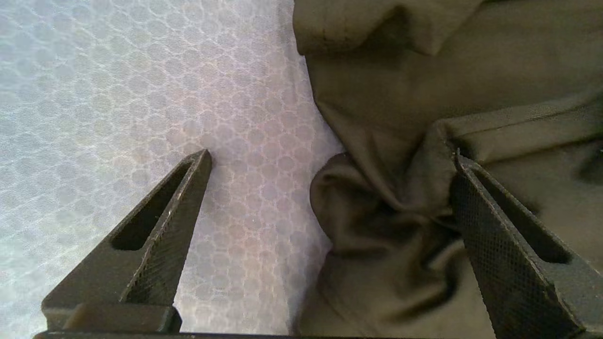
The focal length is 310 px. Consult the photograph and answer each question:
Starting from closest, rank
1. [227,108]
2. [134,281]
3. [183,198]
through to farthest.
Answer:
[134,281]
[183,198]
[227,108]

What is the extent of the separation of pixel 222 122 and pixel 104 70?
0.05m

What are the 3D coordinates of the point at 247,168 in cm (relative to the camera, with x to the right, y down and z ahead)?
(-2.3, -0.2, 13.1)

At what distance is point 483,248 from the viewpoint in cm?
8.7

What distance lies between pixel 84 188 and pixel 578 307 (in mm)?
161

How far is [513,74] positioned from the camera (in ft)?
0.36

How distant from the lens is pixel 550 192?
11.4cm

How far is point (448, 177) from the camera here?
0.342ft

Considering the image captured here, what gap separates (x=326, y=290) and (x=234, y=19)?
11.4 centimetres

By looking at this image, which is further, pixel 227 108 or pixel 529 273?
pixel 227 108

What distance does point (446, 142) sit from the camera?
10.7 cm

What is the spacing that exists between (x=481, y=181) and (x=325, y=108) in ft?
0.19

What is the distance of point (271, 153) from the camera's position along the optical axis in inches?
5.16

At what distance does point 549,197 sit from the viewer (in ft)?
0.38

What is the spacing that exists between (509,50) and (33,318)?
0.22 metres

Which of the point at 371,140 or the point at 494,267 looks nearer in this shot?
the point at 494,267

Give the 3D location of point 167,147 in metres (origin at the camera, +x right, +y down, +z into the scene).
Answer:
(-0.056, -0.011, 0.128)

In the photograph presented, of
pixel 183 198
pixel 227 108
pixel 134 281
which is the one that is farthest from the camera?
pixel 227 108

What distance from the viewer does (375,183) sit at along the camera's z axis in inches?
4.33

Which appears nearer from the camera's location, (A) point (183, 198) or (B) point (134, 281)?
(B) point (134, 281)

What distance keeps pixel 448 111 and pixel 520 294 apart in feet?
0.21

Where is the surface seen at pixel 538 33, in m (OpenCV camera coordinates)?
(0.084, -0.050, 0.109)

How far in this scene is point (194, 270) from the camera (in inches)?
5.27
